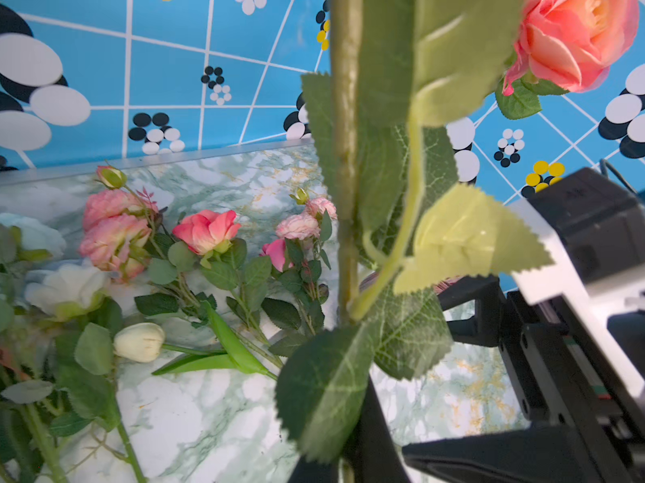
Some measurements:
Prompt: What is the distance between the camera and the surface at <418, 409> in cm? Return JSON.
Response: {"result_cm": 42.3}

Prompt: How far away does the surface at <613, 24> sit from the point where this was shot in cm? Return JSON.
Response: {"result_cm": 14.0}

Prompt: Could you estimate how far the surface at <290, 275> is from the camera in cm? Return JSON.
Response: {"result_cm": 42.0}

